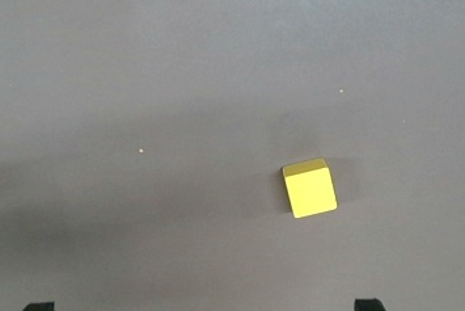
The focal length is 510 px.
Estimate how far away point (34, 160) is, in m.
0.61
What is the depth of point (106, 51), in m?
0.58
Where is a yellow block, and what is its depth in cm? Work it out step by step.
Pixel: (309, 188)
Edge pixels: (303, 161), (316, 213)
Size in the image = √((316 - 303)² + (213 - 161)²) = 54 px
Actual size ≈ 6.0 cm
Distance from the camera = focal length × actual size / size in the image = 510 × 6.0 / 54 = 56.7 cm
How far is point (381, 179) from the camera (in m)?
0.60
